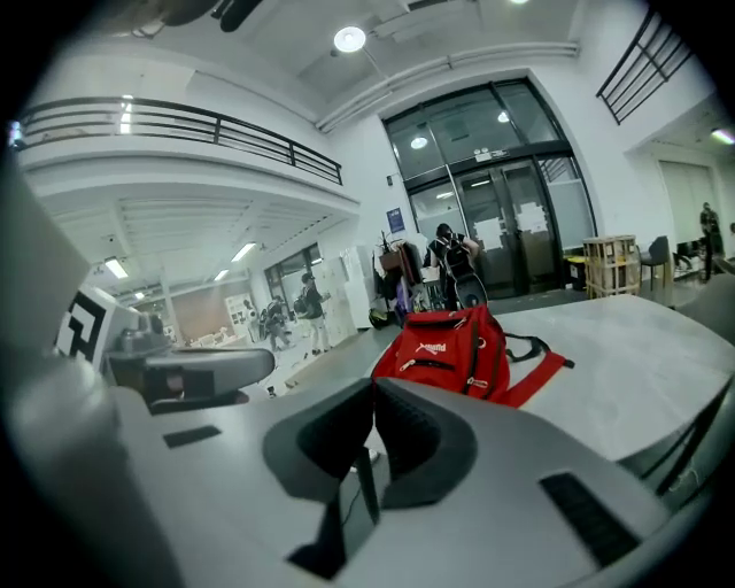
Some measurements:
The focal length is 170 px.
Q: Depth to the spot at pixel (x=408, y=224), please. Give it in feet.
A: 10.2 feet
Q: From where the camera stands, is the spot at pixel (x=493, y=356) or the bag seen at (x=449, y=351) closer?
A: the spot at pixel (x=493, y=356)
Q: I need the depth offset of the spot at pixel (x=495, y=261) relative to the spot at pixel (x=447, y=329), please. Give it in feet.
A: 7.6 feet
Q: Calculate the distance from the bag seen at (x=449, y=351) to the spot at pixel (x=495, y=261). Give it in feet.
A: 10.6 feet
